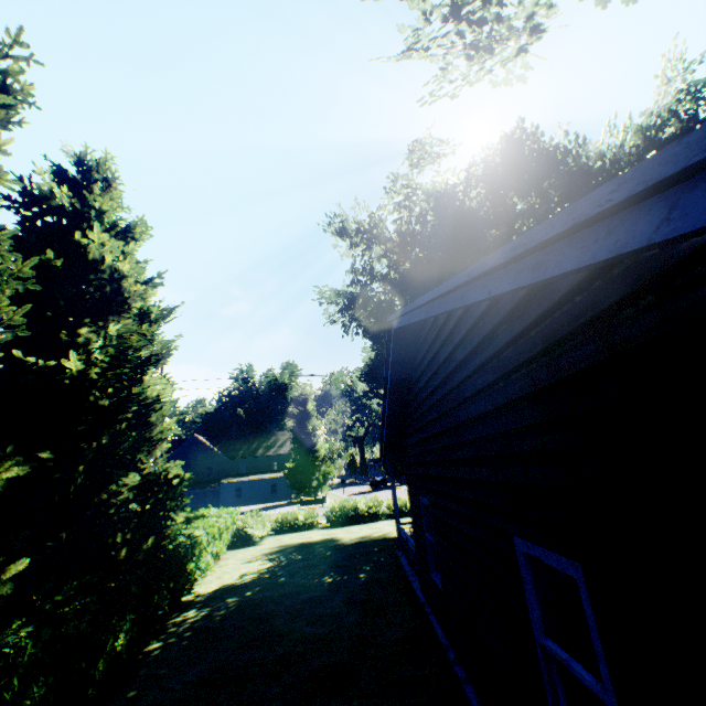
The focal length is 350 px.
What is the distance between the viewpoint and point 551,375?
247 centimetres

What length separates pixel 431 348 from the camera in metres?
5.69

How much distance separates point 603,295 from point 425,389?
184 inches

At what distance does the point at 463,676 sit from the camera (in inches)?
216

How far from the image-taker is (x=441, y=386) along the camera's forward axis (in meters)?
5.32

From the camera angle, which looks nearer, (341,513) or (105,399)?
(105,399)

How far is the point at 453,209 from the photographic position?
22.5 metres

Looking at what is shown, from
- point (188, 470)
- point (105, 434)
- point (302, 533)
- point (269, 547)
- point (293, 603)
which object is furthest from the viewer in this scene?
point (188, 470)

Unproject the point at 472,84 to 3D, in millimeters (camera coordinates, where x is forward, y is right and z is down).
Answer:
(9500, 3221, -7229)

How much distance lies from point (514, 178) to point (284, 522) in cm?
2445

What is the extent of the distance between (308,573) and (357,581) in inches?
97.6

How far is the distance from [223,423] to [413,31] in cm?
7137

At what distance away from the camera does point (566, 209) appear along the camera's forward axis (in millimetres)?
1228

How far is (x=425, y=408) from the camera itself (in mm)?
6617

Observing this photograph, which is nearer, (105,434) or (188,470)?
(105,434)

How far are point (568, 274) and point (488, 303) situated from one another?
6.46ft

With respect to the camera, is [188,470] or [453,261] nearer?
[453,261]

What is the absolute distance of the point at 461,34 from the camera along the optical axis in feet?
31.8

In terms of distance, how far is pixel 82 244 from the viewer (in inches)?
373

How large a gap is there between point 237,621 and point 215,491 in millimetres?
52154

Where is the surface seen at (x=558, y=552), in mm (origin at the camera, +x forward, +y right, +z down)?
(2582, 1505, 1456)

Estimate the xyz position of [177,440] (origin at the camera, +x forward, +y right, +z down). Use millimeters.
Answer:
(61156, -30483, 15194)

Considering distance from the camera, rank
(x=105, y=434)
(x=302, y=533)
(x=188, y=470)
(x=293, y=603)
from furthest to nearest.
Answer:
(x=188, y=470)
(x=302, y=533)
(x=293, y=603)
(x=105, y=434)
